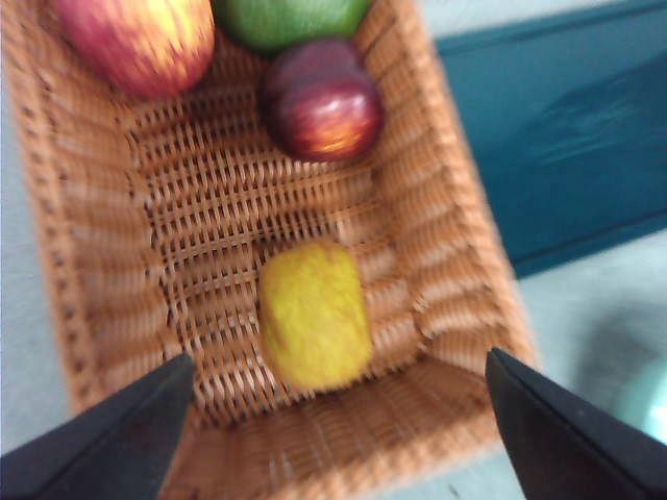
Prompt: Which side of the green fruit at pixel 287,16, left or right from the camera's view, is farther from the red-yellow apple for a hand to reach in?
Response: right

Prompt: In the camera view, which side of the red-yellow apple, right or left, faces toward the gripper?
Response: right

Prompt: A graduated filter darkens the photo progressively toward its bottom edge. Which of the dark red fruit at pixel 321,99 or the yellow-brown fruit gets darkened more?
Response: the yellow-brown fruit

Prompt: Suppose a haze effect is added that grows stronger toward the bottom of the picture; which of the dark red fruit at pixel 321,99 or the green fruit at pixel 287,16 looks hazier?
Response: the dark red fruit

Prompt: If the robot collected items in top-down order as shown in the photo, which of the red-yellow apple or the yellow-brown fruit would be collected earlier?
Response: the red-yellow apple

